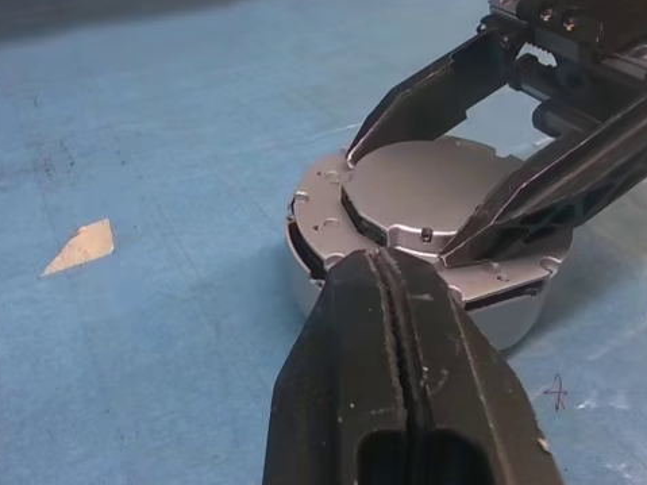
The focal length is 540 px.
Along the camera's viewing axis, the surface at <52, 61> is 37.9 cm out.
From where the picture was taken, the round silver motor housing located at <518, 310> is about 16.4 cm away.
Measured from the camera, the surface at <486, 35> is 18.9 cm away.
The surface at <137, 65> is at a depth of 37.2 cm.
